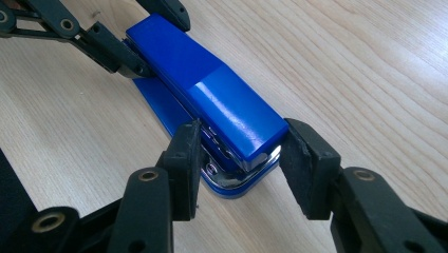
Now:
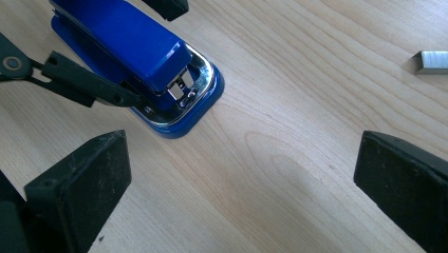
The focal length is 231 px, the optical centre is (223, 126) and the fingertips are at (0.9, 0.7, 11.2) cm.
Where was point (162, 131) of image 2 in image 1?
[220, 190]
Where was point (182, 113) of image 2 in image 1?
[245, 178]
